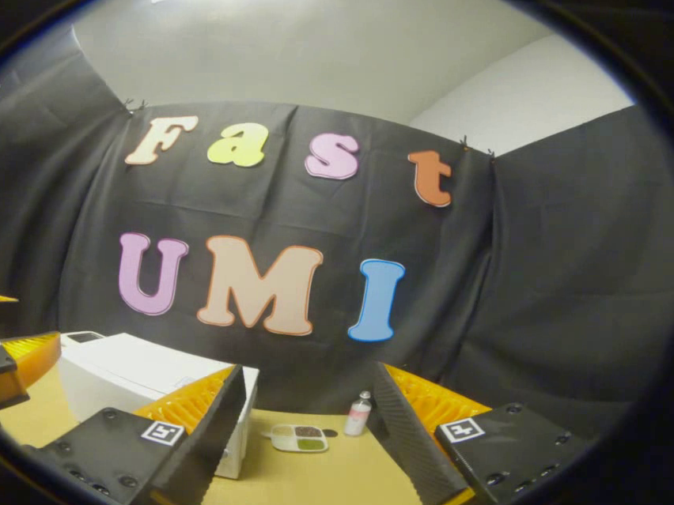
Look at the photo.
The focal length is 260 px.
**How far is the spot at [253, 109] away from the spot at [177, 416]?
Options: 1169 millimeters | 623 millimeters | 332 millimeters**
1169 millimeters

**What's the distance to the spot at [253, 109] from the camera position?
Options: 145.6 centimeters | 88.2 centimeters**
88.2 centimeters

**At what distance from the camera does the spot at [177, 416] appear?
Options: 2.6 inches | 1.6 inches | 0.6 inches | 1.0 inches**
2.6 inches

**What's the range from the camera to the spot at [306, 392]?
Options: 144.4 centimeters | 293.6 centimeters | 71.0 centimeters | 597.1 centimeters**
71.0 centimeters

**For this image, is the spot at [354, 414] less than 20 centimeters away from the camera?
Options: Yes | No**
No

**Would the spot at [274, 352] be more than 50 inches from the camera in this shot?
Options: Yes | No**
No

